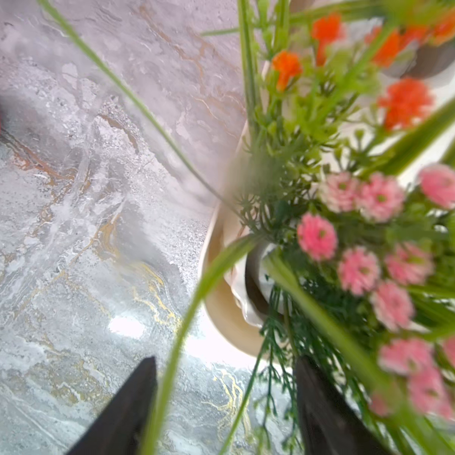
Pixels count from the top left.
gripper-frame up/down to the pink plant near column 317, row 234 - Up 6 centimetres
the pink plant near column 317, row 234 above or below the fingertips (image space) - Above
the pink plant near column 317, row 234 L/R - Right
